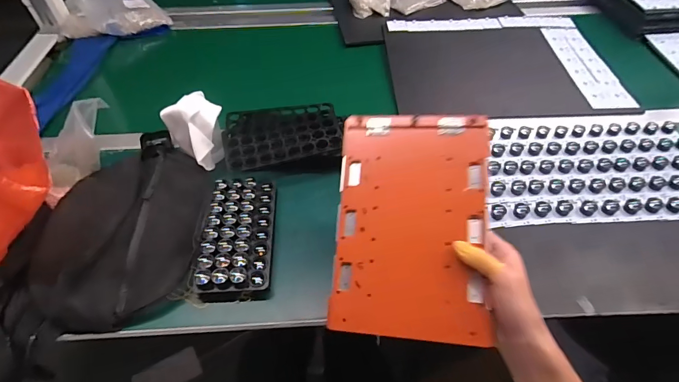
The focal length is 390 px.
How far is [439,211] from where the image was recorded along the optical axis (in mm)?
425

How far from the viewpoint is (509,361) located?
398 mm

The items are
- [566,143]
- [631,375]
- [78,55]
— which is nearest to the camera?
[566,143]

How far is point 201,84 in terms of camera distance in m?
1.080

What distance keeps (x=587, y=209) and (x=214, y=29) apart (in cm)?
92.2

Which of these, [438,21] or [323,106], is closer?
[323,106]

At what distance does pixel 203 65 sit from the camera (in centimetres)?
104.5

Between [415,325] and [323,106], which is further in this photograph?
[323,106]

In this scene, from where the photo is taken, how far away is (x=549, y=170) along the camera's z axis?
2.173 ft

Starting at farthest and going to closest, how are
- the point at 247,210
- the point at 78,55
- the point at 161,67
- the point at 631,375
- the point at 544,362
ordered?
the point at 631,375, the point at 161,67, the point at 78,55, the point at 247,210, the point at 544,362

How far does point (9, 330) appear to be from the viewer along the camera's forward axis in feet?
1.621

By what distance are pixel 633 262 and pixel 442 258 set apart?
0.322 metres

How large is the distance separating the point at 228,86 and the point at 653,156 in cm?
95.3

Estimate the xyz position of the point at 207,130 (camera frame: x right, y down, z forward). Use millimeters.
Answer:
(-211, -97, 619)

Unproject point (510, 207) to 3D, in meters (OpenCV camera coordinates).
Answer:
(0.270, 0.026, 0.609)

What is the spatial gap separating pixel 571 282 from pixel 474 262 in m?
0.235

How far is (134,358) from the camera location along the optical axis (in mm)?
1118

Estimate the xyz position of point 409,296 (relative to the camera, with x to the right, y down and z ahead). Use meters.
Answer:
(0.074, 0.112, 0.410)

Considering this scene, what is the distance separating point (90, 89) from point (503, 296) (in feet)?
3.778

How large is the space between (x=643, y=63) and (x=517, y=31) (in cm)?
34.3

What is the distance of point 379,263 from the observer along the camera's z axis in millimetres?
423

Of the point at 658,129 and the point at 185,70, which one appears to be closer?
the point at 658,129

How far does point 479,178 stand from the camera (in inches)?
16.80
